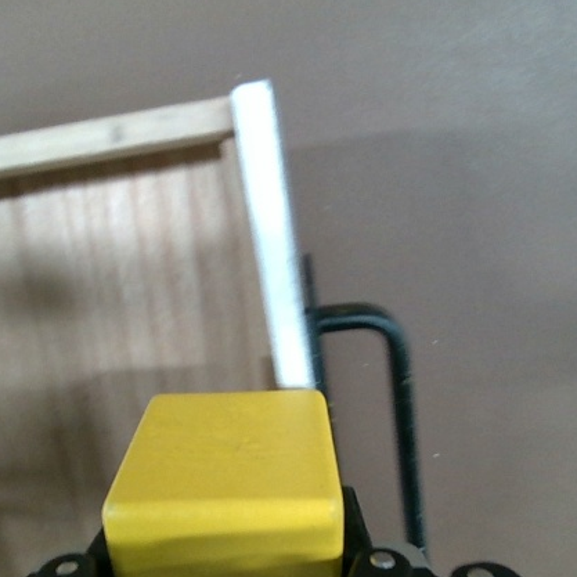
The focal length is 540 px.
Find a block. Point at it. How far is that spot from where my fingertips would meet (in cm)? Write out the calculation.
Where the fingertips would meet: at (239, 512), depth ≈ 16.4 cm
Block: at (223, 515), depth ≈ 11.4 cm
Forward = object depth − fingertip depth = 11.4 − 16.4 = -5.0 cm
Right of the fingertips ≈ 0.0 cm
Down from the fingertips ≈ -1.8 cm
Total distance = √(forward² + right² + down²) = √((-5.0)² + 0.0² + (-1.8)²) = 5.3 cm
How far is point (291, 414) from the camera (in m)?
0.150
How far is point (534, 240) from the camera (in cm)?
31.8
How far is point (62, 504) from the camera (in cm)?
23.7
